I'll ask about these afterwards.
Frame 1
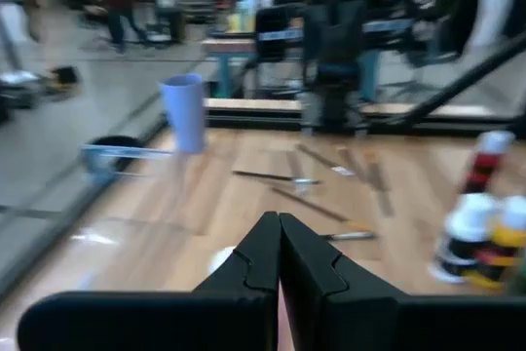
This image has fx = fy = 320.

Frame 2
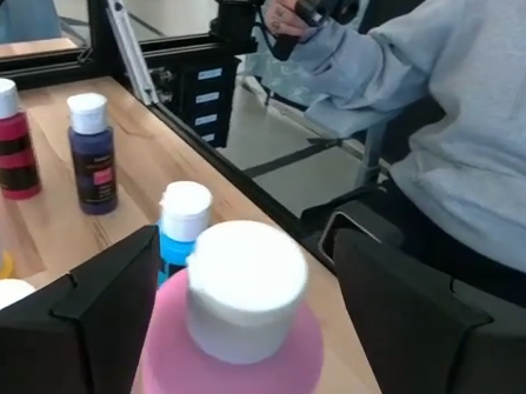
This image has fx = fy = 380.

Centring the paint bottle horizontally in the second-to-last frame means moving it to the left.
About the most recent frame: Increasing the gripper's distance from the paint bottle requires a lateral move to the right.
